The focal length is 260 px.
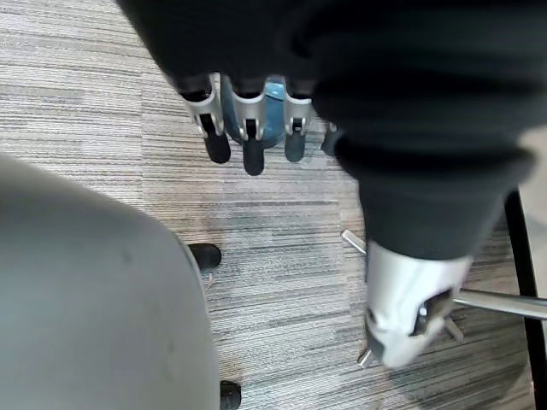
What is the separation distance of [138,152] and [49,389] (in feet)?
1.789

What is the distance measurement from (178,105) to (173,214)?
0.249 metres

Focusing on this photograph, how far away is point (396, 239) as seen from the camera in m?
0.054

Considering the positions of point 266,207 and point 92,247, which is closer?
point 92,247

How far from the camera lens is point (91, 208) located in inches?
4.50

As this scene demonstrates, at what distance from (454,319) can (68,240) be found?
894 mm

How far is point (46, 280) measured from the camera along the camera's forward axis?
87 mm

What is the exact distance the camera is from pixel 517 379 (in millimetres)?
771

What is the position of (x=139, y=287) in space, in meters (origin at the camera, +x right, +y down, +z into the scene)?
(-0.065, 0.035, 0.119)

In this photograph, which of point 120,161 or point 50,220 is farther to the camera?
point 120,161

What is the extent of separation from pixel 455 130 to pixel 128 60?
71.0cm

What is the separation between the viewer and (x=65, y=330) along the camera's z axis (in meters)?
0.087

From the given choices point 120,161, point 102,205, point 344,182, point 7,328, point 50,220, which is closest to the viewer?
point 7,328

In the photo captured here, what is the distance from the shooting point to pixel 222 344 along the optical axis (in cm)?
53.5

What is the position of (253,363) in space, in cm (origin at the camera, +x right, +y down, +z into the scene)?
(-5.9, 32.1, 54.9)

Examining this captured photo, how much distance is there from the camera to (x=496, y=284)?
2.514ft

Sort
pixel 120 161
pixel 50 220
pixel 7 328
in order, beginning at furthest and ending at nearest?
pixel 120 161 → pixel 50 220 → pixel 7 328

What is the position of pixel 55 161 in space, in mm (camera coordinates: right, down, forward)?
(-431, -97, 491)

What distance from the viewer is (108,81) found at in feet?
1.780

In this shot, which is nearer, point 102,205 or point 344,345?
point 102,205

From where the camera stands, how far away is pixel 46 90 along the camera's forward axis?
504mm

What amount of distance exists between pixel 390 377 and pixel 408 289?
0.736 metres

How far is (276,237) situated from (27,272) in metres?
0.530
